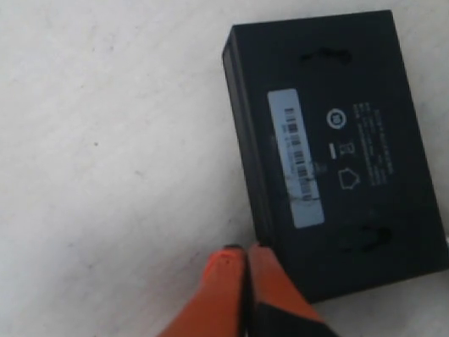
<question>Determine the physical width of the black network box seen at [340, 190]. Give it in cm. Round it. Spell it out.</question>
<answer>five centimetres</answer>
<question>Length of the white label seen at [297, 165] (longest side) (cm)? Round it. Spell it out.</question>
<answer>four centimetres</answer>
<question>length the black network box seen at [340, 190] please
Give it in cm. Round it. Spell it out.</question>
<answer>eight centimetres</answer>
